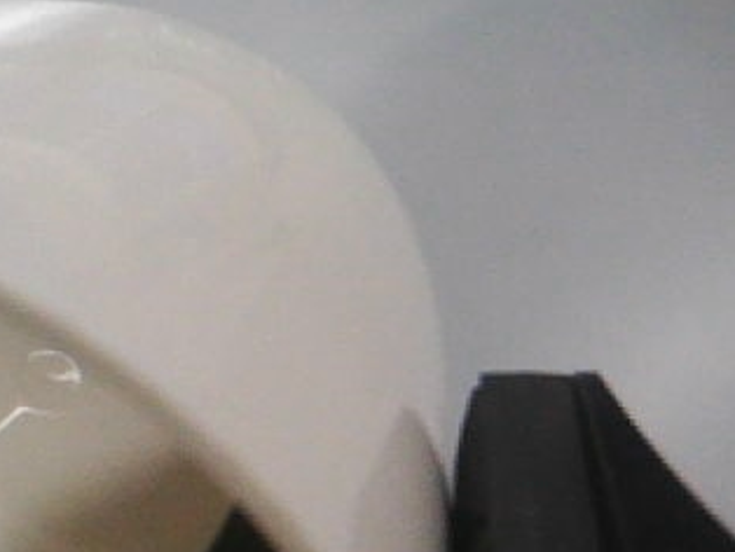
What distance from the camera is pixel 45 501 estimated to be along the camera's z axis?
0.175 meters

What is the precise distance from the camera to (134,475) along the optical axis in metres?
0.171

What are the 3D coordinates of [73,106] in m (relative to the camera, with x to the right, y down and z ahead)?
(-0.028, -0.016, 0.112)

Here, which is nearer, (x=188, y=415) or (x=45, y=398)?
(x=188, y=415)

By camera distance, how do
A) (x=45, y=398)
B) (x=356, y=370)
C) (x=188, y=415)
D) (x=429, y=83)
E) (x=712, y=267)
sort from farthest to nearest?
1. (x=429, y=83)
2. (x=712, y=267)
3. (x=45, y=398)
4. (x=356, y=370)
5. (x=188, y=415)

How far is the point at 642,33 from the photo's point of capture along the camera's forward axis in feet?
5.090

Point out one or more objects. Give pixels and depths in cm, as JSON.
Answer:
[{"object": "white bin", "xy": [113, 204], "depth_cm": 10.9}]

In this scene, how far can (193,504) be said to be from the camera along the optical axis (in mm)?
170

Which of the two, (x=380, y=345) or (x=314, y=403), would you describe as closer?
(x=314, y=403)

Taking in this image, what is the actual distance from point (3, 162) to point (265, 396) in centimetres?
3.1

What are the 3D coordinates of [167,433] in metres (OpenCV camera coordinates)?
(-0.028, 0.022, 0.168)

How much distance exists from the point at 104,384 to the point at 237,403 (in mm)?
67

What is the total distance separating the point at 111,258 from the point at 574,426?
4.4 centimetres

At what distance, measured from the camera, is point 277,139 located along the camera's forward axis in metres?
0.134

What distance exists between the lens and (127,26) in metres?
0.135

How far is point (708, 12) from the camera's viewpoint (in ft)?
5.086

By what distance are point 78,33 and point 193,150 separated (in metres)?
0.020

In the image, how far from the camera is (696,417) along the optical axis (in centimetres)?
118.3
